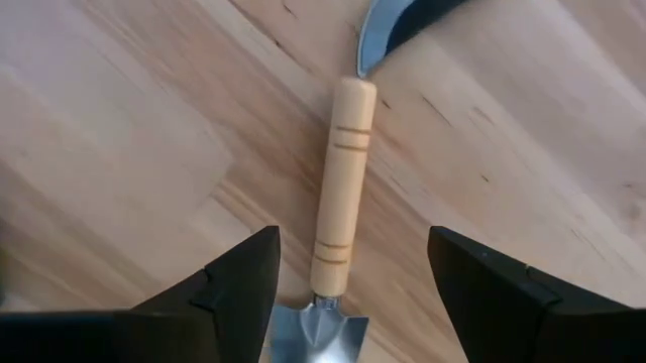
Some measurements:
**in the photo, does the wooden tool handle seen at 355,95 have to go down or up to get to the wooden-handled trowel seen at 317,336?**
Down.

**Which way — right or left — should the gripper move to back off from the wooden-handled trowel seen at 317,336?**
Right.

